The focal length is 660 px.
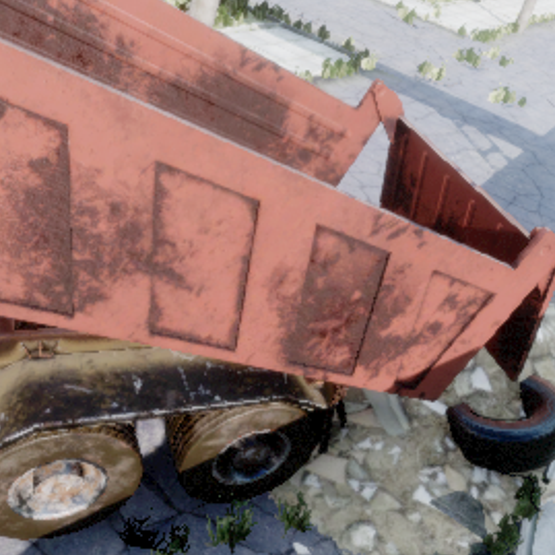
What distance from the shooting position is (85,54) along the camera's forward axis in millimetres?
6080

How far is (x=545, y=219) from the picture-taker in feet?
43.1

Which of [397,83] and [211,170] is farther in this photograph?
[397,83]

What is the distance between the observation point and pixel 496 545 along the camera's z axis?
629cm

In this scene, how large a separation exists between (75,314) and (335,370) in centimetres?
211

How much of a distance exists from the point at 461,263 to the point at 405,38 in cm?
2038

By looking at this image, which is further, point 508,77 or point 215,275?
point 508,77

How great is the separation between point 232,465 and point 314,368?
160cm

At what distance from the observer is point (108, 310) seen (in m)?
4.07

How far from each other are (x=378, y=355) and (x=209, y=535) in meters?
2.17

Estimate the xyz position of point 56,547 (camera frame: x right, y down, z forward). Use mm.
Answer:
(-1780, 2206, 5577)

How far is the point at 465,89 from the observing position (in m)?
19.6

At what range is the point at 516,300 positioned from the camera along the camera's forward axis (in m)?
5.42

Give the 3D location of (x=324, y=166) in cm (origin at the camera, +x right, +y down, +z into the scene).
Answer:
(58, -131, 768)

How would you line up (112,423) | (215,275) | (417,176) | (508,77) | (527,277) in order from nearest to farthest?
(215,275) → (112,423) → (527,277) → (417,176) → (508,77)

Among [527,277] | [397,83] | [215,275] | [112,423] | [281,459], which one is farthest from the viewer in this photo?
[397,83]

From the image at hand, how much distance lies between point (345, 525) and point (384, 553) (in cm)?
44

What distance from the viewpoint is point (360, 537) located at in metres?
6.14

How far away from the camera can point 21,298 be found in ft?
12.7

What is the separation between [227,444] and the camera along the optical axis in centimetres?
562

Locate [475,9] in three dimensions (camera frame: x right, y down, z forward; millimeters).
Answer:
(9853, -13258, 31799)

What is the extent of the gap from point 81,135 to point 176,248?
3.01 feet

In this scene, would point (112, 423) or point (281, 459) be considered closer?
point (112, 423)
